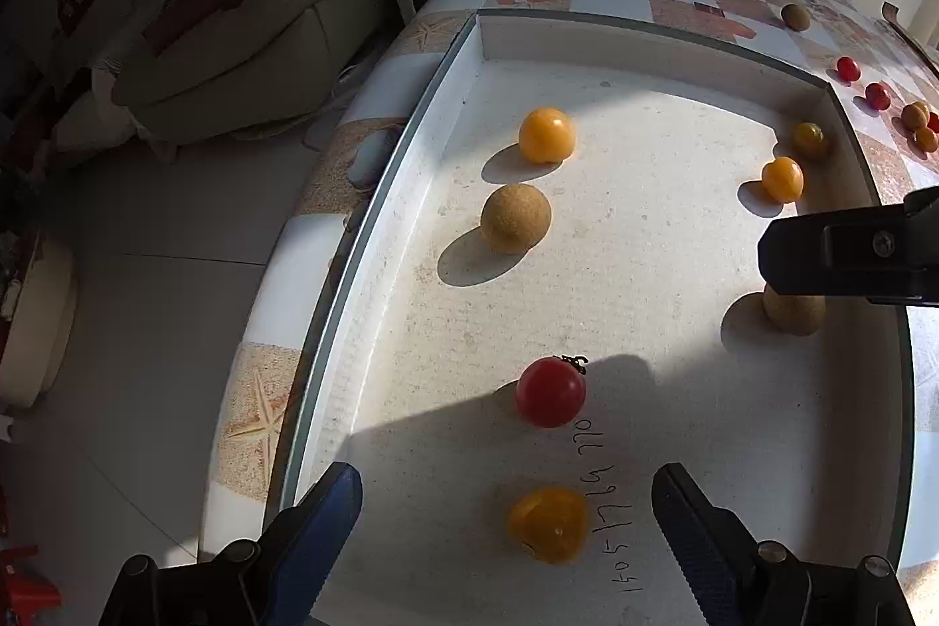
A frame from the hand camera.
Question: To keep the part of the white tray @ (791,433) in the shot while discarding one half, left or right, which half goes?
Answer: Left.

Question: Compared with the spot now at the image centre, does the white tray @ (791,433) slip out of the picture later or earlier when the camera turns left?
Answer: Earlier.

